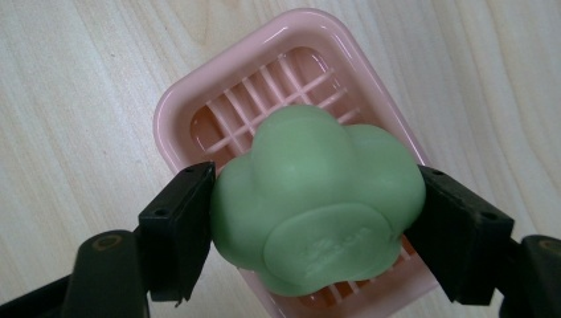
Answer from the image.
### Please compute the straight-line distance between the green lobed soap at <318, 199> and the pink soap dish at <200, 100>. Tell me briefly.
The distance is about 67 millimeters.

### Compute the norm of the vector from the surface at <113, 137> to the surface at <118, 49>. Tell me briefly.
Looks like 42 millimeters.

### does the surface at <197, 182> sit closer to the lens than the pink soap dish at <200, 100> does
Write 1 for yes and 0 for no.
1

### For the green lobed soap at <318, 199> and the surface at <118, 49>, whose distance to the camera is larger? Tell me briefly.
The surface at <118, 49>, I'd say.

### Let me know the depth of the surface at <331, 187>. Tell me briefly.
65 millimeters from the camera.

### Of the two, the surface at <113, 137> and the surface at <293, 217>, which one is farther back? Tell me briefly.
the surface at <113, 137>

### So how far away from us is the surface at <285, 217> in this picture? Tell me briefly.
That's 67 millimeters.

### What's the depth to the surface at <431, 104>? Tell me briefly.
It's roughly 141 millimeters from the lens.

